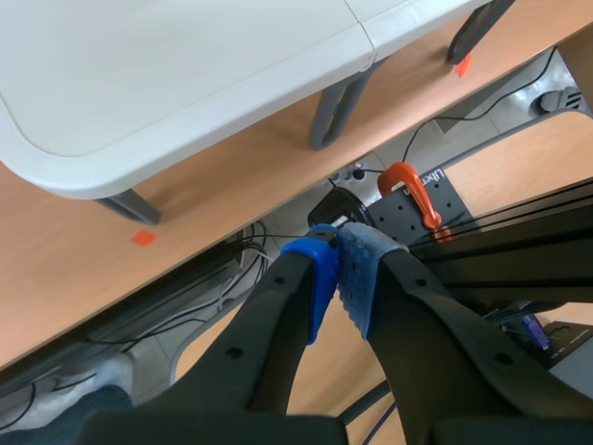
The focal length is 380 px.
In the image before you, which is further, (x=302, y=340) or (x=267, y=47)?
(x=267, y=47)

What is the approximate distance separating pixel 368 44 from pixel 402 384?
27.1cm

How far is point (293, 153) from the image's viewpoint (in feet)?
1.673

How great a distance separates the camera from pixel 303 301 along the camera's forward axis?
99 mm

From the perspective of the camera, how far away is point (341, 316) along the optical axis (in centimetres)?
46.2

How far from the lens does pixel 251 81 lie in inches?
10.99

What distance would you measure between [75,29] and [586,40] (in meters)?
1.167

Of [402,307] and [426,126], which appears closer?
[402,307]

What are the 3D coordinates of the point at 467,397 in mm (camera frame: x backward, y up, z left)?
(-66, -31, -30)

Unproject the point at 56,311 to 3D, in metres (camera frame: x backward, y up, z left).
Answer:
(-0.446, -0.105, 0.283)

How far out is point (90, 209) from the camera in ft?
1.540

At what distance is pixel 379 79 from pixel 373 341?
504mm

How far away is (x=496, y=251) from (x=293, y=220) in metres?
0.804

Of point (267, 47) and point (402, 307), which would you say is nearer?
point (402, 307)

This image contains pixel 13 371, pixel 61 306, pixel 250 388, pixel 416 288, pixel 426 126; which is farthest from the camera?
pixel 426 126

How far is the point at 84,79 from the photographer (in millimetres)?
265

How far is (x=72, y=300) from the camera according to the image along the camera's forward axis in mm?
450

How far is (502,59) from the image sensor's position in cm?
57.4

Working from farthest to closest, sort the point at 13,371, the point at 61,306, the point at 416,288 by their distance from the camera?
the point at 13,371 > the point at 61,306 > the point at 416,288

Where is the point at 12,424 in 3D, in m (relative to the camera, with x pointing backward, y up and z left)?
(-0.945, -0.506, 0.710)

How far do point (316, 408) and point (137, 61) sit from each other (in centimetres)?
40.1

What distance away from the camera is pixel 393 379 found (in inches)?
3.79

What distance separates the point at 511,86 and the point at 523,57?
3.000 feet
